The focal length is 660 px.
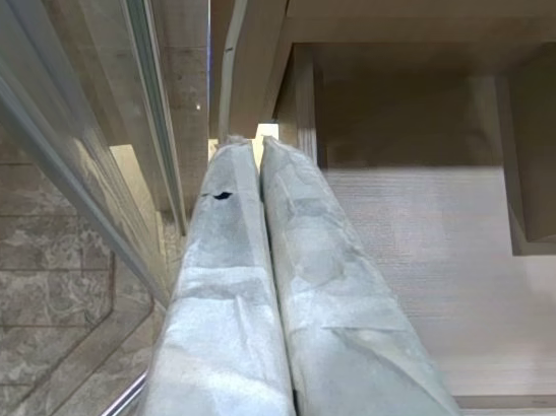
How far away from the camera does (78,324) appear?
855 millimetres

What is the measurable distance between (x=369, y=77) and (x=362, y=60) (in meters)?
0.070

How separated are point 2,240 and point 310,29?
55.0 cm

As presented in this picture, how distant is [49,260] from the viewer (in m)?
0.868

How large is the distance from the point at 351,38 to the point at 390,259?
0.793 feet

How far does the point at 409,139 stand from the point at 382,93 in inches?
2.25

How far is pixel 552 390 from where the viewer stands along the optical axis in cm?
70.2

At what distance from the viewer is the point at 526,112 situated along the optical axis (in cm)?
69.7

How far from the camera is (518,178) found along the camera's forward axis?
714 millimetres

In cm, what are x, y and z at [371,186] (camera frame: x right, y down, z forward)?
(9.5, -2.3, 70.9)

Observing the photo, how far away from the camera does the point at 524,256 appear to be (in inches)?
28.32

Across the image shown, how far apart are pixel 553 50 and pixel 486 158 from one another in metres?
0.131

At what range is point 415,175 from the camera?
71.7cm

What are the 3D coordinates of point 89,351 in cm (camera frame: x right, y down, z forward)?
(-24.9, 19.0, 84.9)

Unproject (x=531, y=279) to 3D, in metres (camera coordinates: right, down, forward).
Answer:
(0.257, 0.073, 0.716)

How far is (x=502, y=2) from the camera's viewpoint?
50.1 centimetres

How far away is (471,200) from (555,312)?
14.1 cm

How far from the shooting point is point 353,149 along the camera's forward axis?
28.08 inches
